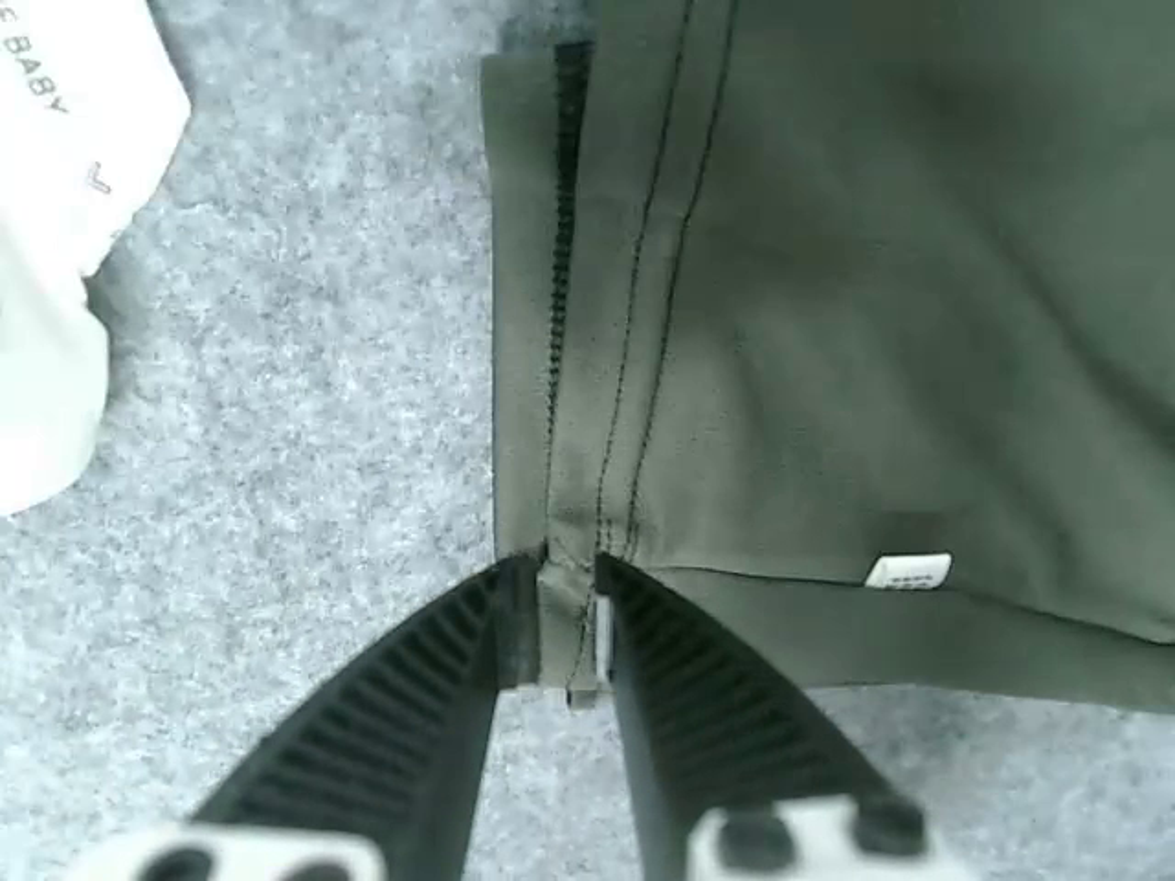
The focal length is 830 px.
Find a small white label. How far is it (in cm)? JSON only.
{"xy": [911, 569], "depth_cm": 18.9}
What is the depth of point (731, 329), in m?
0.16
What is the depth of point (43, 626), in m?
0.19
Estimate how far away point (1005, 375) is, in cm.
16.8
